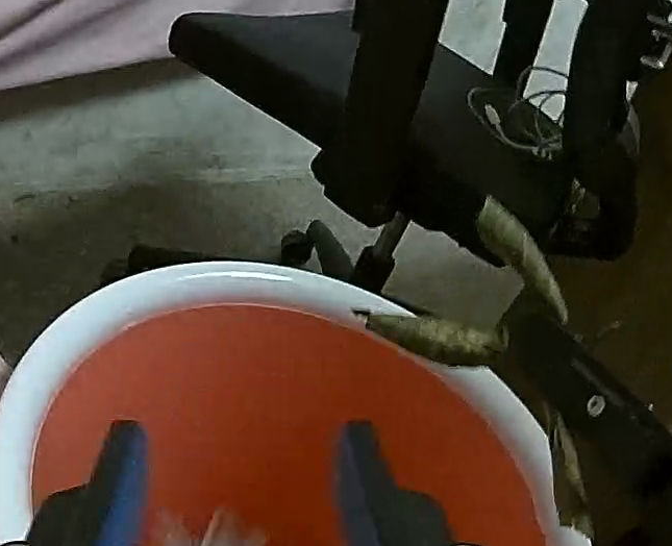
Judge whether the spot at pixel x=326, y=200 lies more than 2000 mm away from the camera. No.
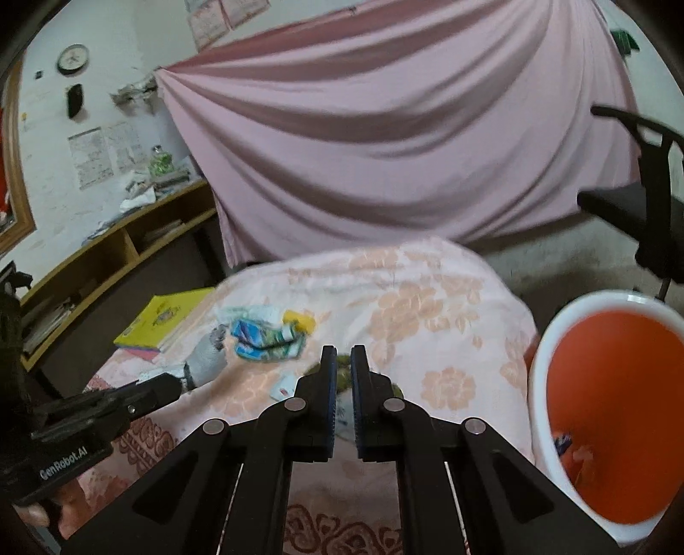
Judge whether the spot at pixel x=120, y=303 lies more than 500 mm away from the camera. Yes.
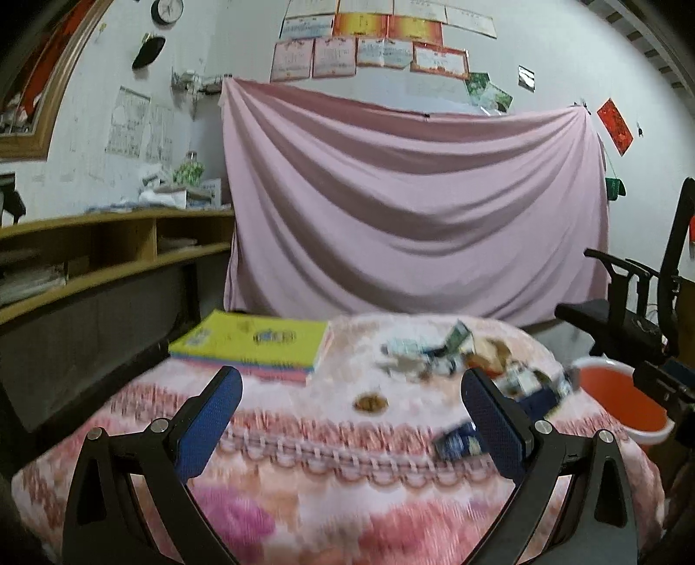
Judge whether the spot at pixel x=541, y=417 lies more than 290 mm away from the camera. No.
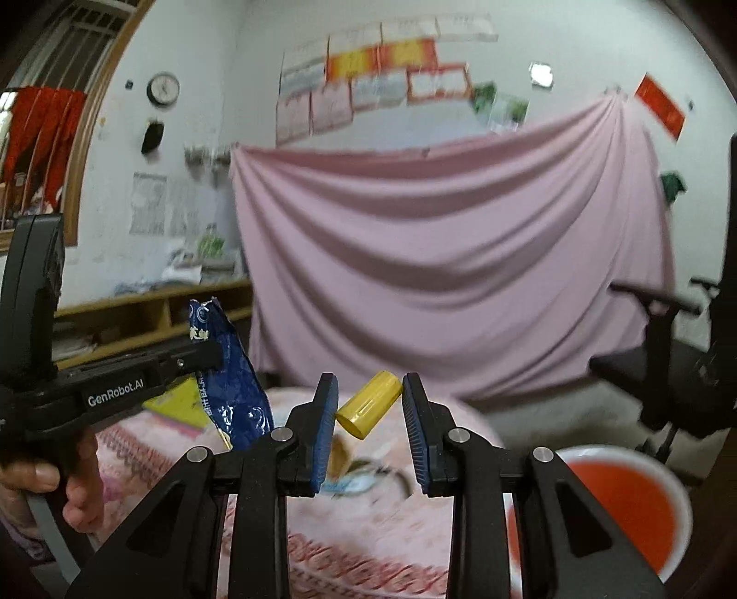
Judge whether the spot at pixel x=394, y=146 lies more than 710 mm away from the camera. Yes.
